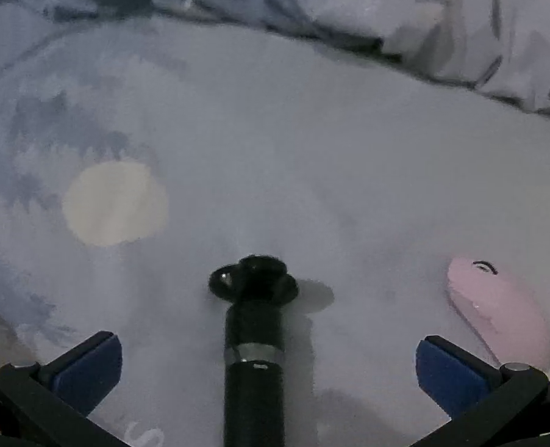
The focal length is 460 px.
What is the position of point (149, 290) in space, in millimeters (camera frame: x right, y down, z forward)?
(-76, 41, 270)

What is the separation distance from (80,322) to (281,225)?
155 millimetres

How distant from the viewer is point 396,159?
0.422 m

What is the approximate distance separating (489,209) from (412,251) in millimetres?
128

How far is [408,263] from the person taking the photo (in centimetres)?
33.7

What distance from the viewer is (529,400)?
75mm

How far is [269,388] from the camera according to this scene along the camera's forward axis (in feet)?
0.732

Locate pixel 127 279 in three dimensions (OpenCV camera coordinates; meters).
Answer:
(-0.091, 0.035, 0.271)

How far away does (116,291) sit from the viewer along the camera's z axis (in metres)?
0.264

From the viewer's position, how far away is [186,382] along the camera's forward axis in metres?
0.237

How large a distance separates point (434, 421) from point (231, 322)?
141mm

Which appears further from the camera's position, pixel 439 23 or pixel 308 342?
pixel 439 23

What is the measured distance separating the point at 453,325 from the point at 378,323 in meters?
0.063

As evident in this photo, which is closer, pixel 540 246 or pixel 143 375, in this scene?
pixel 143 375

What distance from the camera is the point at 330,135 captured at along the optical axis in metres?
0.420

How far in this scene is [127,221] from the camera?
0.299 m

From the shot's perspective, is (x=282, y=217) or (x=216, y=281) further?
(x=282, y=217)
